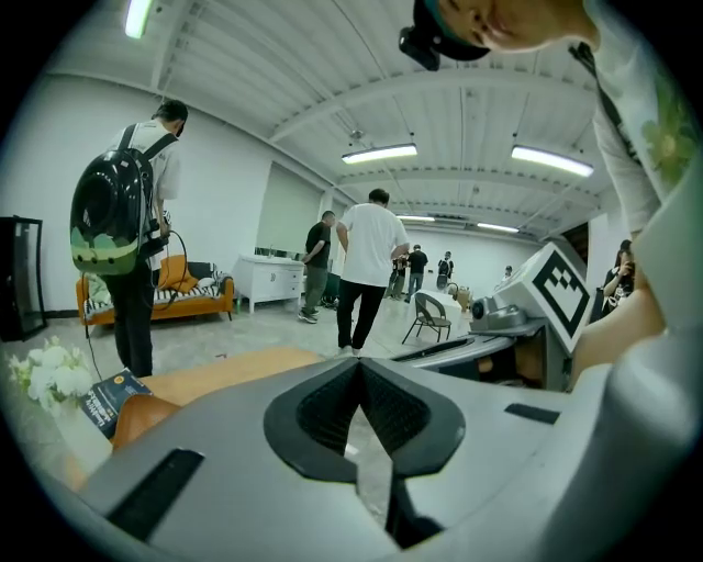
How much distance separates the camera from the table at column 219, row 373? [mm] 475 mm.
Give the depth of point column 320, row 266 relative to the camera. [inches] 92.6 in.
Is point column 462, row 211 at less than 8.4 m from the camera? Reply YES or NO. YES.
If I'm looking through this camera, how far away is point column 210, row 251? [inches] 74.5 in.
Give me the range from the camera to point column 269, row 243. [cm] 285.4 cm.
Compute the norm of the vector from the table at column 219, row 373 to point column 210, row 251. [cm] 221.4 cm.
